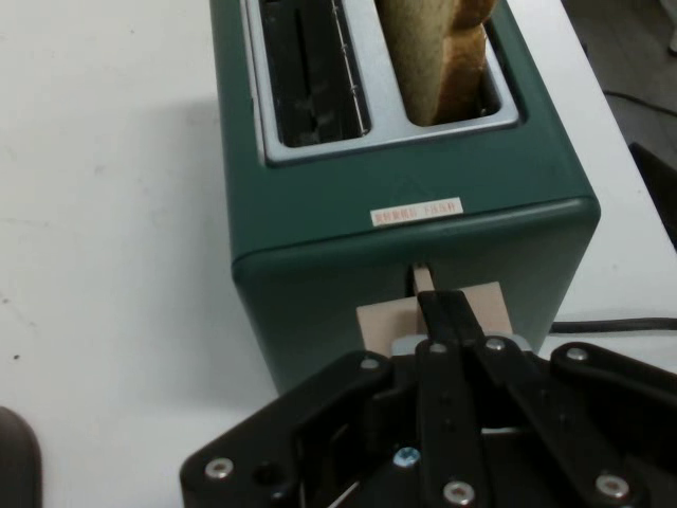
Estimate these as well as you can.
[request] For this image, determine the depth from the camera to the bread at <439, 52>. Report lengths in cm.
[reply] 25.1 centimeters.
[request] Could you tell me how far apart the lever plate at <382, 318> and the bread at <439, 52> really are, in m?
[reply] 0.111 meters.
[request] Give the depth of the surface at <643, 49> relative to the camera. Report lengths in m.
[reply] 1.243 meters.
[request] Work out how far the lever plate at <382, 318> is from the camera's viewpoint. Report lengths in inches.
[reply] 8.3 inches.
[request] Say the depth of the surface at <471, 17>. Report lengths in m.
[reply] 0.234 meters.
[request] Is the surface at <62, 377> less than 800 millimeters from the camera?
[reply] Yes.
